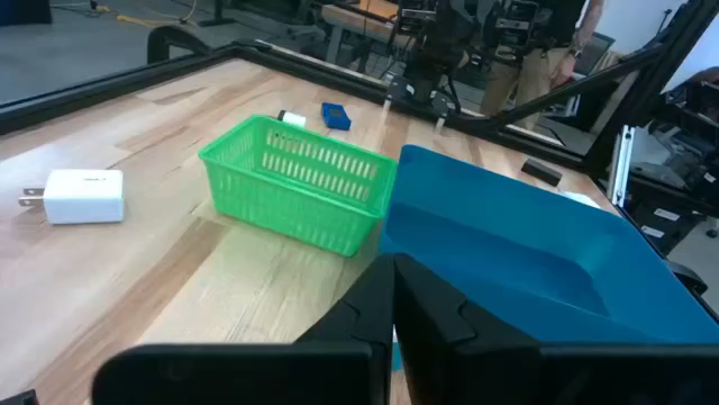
**Question:** Given 100 centimetres, is pixel (x=549, y=223) nearer the camera than that?
**Answer:** Yep.

**Question:** between pixel (x=462, y=208) and pixel (x=498, y=34) which is further from camera
**Answer:** Pixel (x=498, y=34).

**Question:** Which one is farther, camera-wise: pixel (x=674, y=362) or pixel (x=293, y=33)?
**Answer:** Pixel (x=293, y=33).

**Question:** Which is farther from the spot the photo was taken from, pixel (x=137, y=47) or pixel (x=58, y=167)?
**Answer:** Pixel (x=137, y=47).

**Question:** If you measured straight from pixel (x=674, y=362) to pixel (x=462, y=208) with a ruler, what would you get, in centimeters? A rough figure will do.
**Answer:** Approx. 39 centimetres.

**Question:** How far would I have to move to get from pixel (x=58, y=167) to pixel (x=137, y=47) in a straight line, in centimeters? A rough figure will do.
**Answer:** Approx. 363 centimetres.

